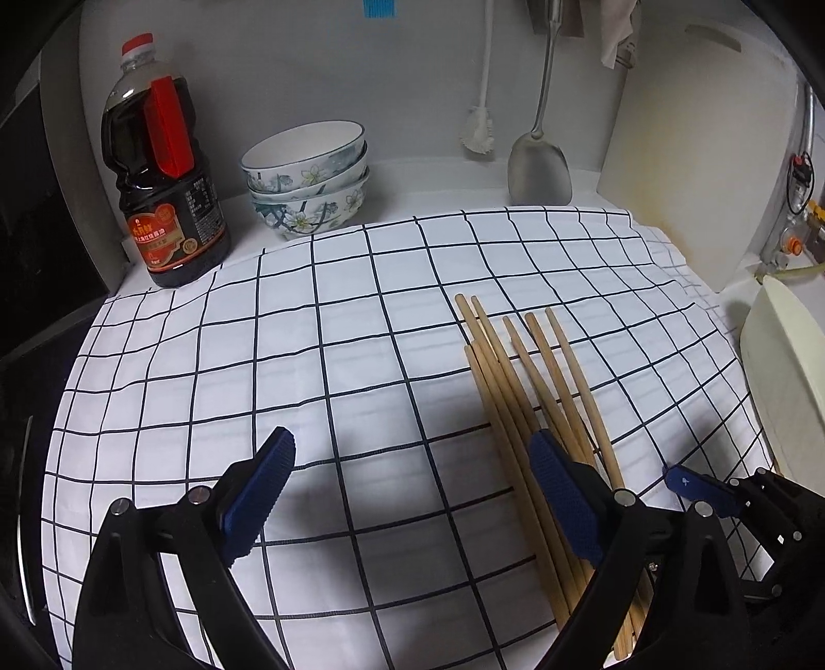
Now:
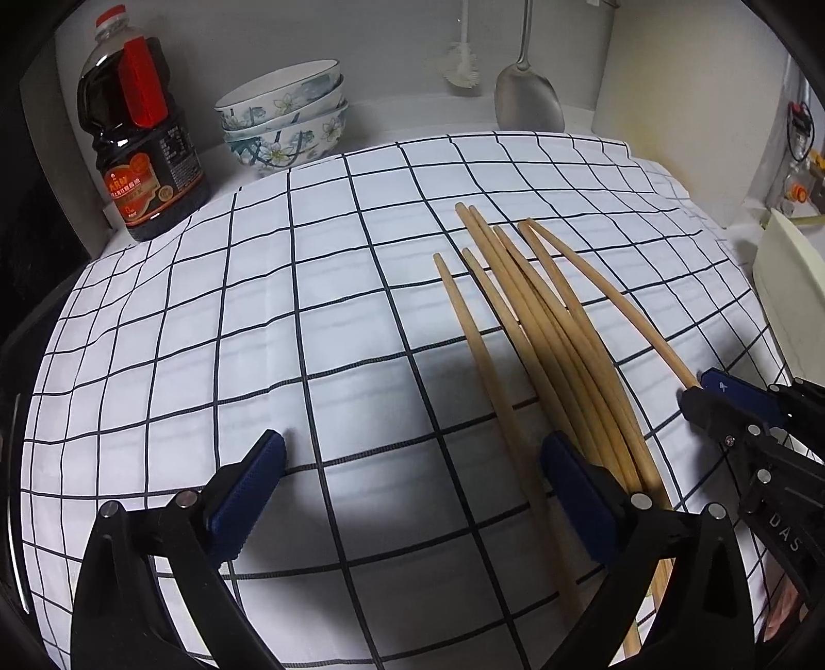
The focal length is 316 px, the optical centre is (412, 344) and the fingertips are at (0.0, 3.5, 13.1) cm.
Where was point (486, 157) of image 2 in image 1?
[497, 237]
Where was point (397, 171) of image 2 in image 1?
[415, 252]
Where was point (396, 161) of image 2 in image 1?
[414, 240]
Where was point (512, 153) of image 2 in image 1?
[521, 232]
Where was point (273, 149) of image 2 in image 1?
[297, 217]
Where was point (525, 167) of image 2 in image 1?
[533, 247]
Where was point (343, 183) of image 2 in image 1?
[364, 261]
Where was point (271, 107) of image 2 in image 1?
[298, 177]
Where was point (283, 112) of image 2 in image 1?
[309, 182]
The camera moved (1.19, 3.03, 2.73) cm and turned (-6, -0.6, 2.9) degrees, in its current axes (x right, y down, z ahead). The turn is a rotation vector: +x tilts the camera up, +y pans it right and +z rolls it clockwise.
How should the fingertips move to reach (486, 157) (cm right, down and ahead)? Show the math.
Match in image 1: (497, 237)
Lens distortion: too large to triangulate
Depth ≈ 23.3 cm
Right of the camera ≈ 6.4 cm
Down from the camera ≈ -16.1 cm
From the fingertips = (right, down, depth) − fingertips = (6.4, -16.1, 23.3) − (0.0, 3.5, 13.1) = (6.4, -19.6, 10.2) cm
Between the fingers? no
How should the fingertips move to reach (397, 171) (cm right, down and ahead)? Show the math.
Match in image 1: (415, 252)
Lens distortion: too large to triangulate
Depth ≈ 21.7 cm
Right of the camera ≈ -1.2 cm
Down from the camera ≈ -13.3 cm
From the fingertips = (right, down, depth) − fingertips = (-1.2, -13.3, 21.7) − (0.0, 3.5, 13.1) = (-1.2, -16.8, 8.6) cm
Between the fingers? no
